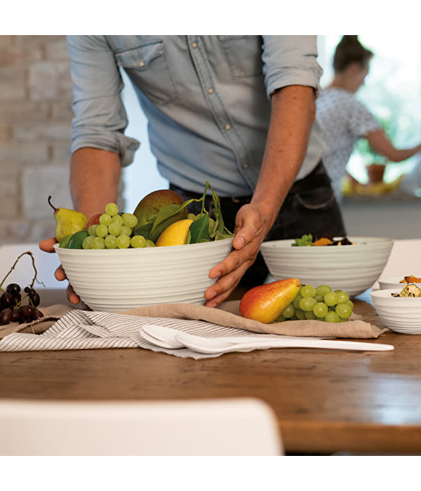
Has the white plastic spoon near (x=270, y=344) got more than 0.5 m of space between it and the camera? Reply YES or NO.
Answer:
YES
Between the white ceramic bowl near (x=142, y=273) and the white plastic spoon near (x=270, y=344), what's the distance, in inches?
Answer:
9.8 in
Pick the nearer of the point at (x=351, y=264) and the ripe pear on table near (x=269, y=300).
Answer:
the ripe pear on table near (x=269, y=300)
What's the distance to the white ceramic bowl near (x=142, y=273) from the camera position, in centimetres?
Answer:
123.6 cm
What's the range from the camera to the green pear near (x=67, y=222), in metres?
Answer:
1.351 m
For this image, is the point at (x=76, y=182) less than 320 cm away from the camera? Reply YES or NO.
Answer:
YES
